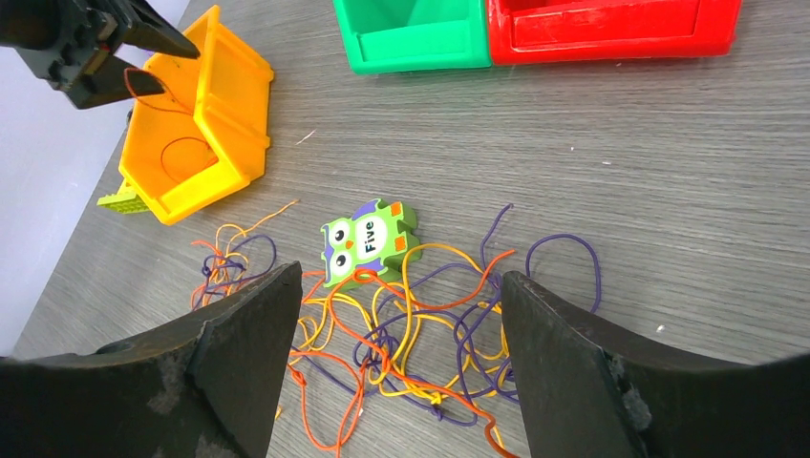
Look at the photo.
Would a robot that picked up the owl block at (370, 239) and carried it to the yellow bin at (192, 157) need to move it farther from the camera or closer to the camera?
farther
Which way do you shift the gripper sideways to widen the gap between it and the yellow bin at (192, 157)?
right
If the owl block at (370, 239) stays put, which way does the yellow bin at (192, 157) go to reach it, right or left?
right
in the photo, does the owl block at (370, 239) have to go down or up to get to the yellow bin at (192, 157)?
up
